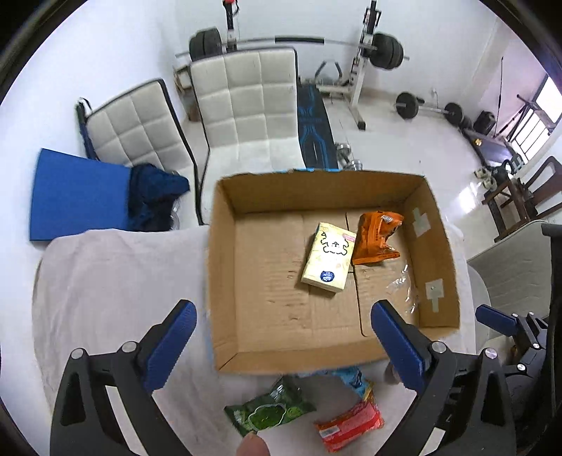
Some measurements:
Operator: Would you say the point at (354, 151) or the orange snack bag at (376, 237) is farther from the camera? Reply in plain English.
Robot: The point at (354, 151) is further.
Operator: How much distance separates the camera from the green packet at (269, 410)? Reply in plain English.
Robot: 24.6 cm from the camera.
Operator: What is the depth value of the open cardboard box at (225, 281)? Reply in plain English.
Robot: Roughly 29.3 cm.
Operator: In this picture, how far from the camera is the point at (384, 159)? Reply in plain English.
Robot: Roughly 140.0 cm.
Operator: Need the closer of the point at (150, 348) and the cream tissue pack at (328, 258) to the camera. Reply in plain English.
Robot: That's the point at (150, 348).
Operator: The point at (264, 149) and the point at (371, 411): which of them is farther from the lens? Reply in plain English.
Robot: The point at (264, 149) is further away.
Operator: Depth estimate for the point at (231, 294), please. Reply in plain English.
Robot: The depth is 31.5 cm.
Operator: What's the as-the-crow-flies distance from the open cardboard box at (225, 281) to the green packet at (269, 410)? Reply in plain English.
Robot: I get 21.4 cm.
